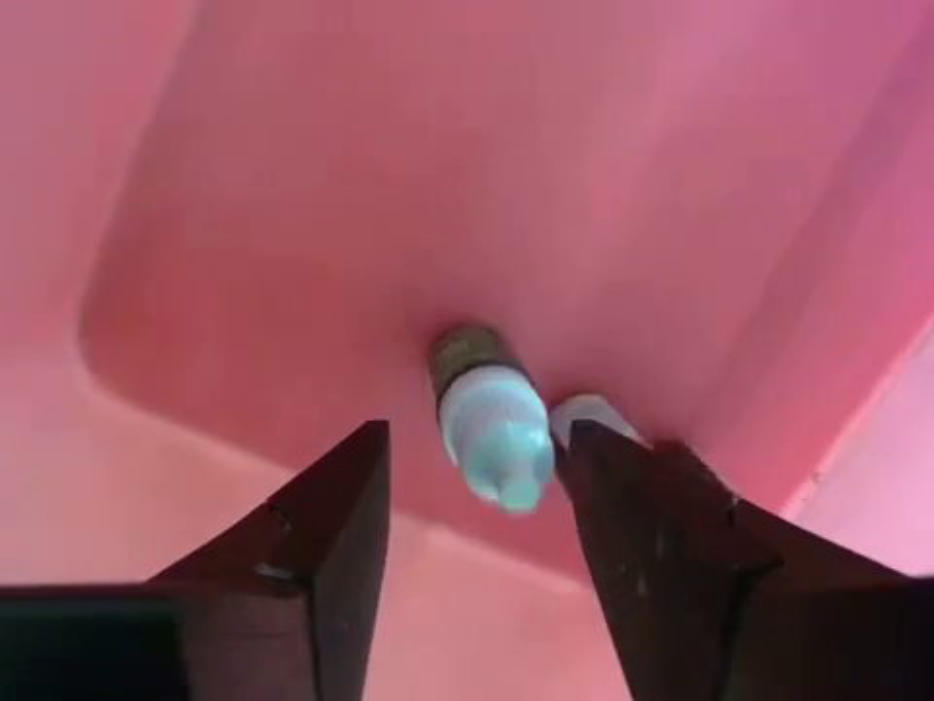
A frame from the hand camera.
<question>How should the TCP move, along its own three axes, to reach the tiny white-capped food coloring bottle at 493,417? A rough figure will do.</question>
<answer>0cm left, 1cm up, 1cm back</answer>
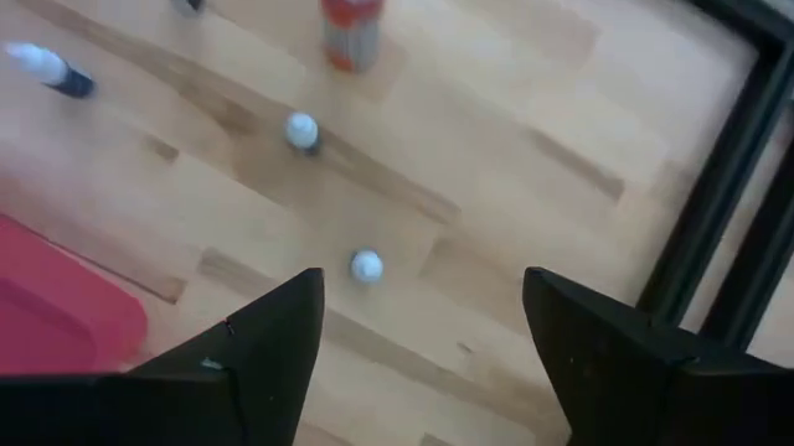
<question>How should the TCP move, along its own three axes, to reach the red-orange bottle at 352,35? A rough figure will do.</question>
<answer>3cm left, 8cm up, 15cm forward</answer>
